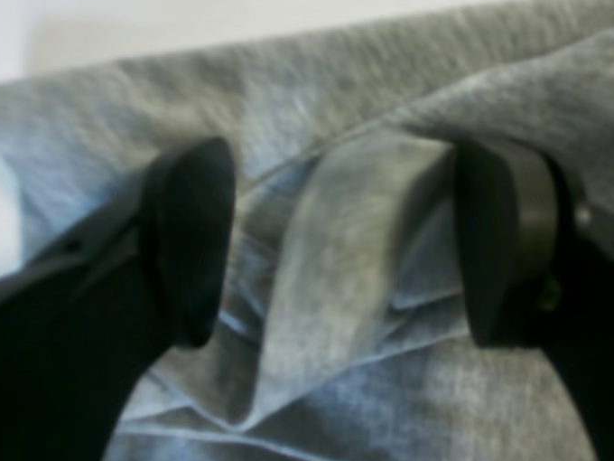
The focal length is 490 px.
Q: How far apart, point to point, are the spot at pixel [376, 138] and the spot at pixel [42, 285]? Use centimeters. Answer in a sentence.
A: My estimate is 7.0 cm.
Q: How far from the camera would you say the spot at pixel [46, 288] is? Use centimeters. Answer in a sentence.
A: Its depth is about 6.9 cm.
Q: I want to know how far the spot at pixel [46, 288] is from the spot at pixel [515, 239]. Use centimeters. Tell me briefly.
A: approx 6.8 cm
